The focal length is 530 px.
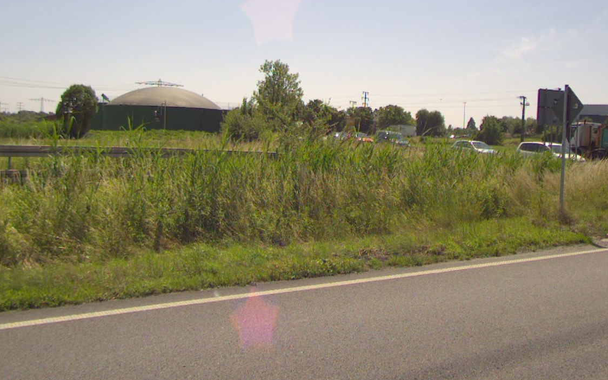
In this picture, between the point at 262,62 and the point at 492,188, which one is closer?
the point at 492,188

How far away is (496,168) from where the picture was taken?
13231 millimetres

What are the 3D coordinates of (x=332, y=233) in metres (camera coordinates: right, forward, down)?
(0.49, 9.23, 0.72)

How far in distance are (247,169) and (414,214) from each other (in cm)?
345

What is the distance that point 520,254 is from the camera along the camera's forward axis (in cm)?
808

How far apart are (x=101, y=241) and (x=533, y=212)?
7903mm

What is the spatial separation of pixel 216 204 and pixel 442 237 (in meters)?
3.72

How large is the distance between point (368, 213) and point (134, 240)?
14.1 ft

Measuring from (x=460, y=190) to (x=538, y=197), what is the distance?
8.85 ft

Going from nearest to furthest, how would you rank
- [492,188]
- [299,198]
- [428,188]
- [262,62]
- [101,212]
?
[101,212] → [299,198] → [428,188] → [492,188] → [262,62]

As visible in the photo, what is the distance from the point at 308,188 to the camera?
10.1 metres

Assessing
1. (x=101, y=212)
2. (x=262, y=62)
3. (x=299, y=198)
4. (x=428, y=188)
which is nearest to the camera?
(x=101, y=212)

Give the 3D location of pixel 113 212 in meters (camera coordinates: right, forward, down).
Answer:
(-2.75, 7.63, 0.31)

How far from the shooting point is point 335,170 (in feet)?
35.4

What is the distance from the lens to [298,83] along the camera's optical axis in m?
72.3

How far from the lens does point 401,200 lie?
10976 mm

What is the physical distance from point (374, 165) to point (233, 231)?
385cm

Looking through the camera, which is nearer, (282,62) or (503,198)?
(503,198)

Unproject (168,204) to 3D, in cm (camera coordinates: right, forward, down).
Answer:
(-241, 937, 25)

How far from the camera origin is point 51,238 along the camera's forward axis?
23.9 feet

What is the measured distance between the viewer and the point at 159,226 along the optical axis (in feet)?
26.2

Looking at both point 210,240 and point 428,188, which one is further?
point 428,188

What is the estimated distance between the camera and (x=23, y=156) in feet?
47.0
